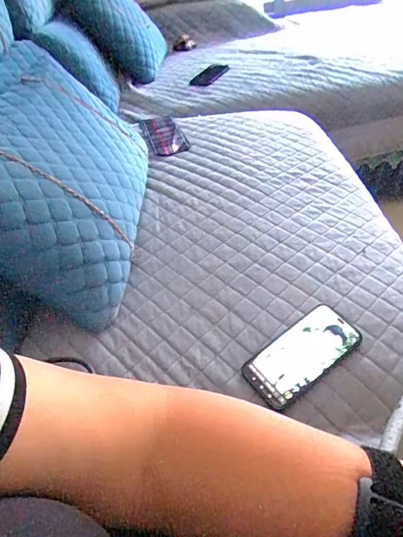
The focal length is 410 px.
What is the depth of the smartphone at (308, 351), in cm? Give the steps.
Edges: (257, 393), (343, 318)
Physical size across the line of sight ≈ 15.2 cm
Size in pixels = sqrt((343 - 257)^2 + (393 - 318)^2) = 114 px
Distance = focal length * physical size / size in pixels = 410 * 15.2 / 114 = 54.7 cm
